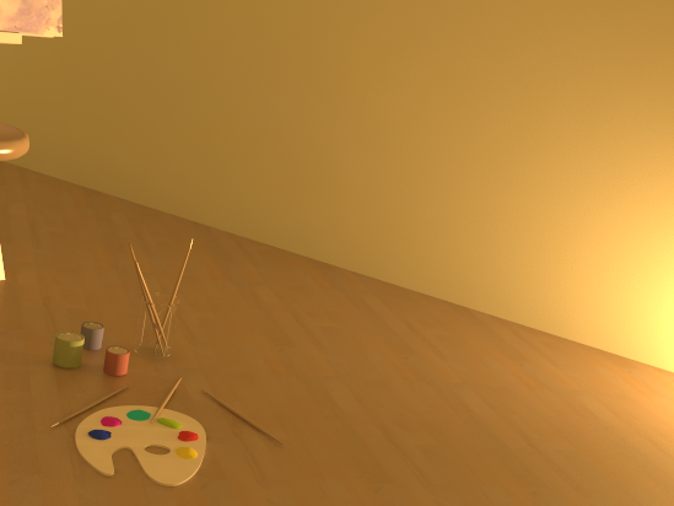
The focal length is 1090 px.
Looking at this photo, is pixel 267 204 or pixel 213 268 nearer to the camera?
pixel 213 268

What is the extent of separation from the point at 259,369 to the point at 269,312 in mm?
492

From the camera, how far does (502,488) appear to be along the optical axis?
2543 mm

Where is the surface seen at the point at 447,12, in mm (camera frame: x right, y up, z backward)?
(380, 829, -3766)

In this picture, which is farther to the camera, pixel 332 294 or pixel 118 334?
pixel 332 294

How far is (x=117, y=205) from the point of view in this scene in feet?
14.4

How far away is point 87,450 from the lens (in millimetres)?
2312

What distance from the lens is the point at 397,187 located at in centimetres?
395

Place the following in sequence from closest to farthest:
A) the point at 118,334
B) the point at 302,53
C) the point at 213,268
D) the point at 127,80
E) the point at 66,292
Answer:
the point at 118,334 < the point at 66,292 < the point at 213,268 < the point at 302,53 < the point at 127,80

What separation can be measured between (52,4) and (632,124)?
1.87 m

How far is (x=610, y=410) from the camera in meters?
3.17

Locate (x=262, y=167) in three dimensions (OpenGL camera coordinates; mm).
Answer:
(-289, 329, -4184)

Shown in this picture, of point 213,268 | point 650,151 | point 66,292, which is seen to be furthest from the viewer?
point 213,268

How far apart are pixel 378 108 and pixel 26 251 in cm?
134

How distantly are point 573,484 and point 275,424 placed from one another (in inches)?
28.4

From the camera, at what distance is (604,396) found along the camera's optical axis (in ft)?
10.8

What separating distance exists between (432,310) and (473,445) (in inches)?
42.6

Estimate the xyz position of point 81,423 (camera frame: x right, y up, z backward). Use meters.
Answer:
(-0.57, -0.38, -2.43)

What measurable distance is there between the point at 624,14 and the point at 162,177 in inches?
75.0

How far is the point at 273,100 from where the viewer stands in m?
4.12

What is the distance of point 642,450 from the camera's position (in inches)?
115

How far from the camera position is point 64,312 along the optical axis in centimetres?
309
